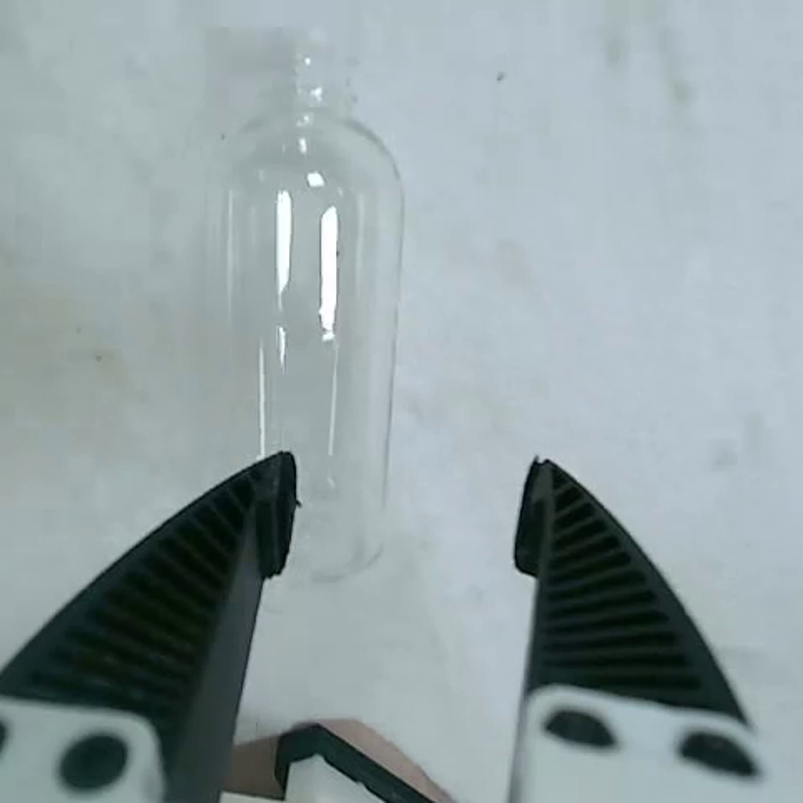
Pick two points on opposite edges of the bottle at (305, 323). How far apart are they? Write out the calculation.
Actual size ≈ 13.8 cm
Edges: (305, 35), (305, 571)
Apparent size = 571 − 35 = 536 px
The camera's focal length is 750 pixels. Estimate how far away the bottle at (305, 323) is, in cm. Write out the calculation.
Distance = focal length × actual size ÷ apparent size = 750 × 13.8 ÷ 536 = 19.3 cm
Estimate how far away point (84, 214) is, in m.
0.187
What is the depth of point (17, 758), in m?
0.071
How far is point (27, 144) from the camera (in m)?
0.183
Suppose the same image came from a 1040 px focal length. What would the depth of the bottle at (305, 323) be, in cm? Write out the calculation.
Distance = focal length × actual size ÷ apparent size = 1040 × 13.8 ÷ 536 = 26.8 cm
